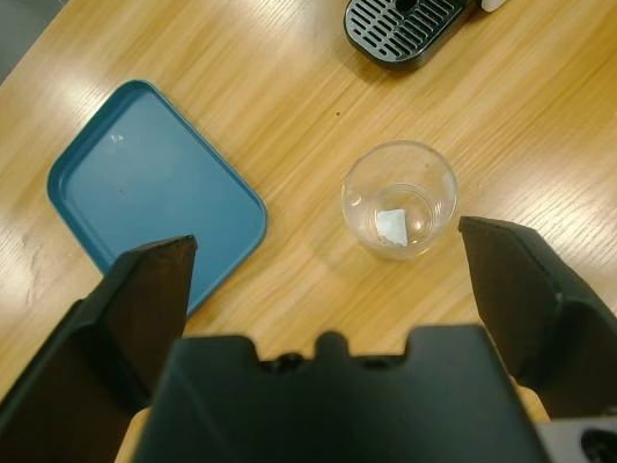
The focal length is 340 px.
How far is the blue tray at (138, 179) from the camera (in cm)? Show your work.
Physical span ≈ 17.1 cm
Edge pixels: (95, 260), (209, 146)
Span in pixels = √((209 - 95)² + (260 - 146)²) = 161 px
Distance from the camera = focal length · physical span / span in pixels = 340 · 17.1 / 161 = 36.1 cm
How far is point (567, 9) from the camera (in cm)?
28.0
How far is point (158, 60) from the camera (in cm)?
37.2
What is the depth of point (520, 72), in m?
0.286
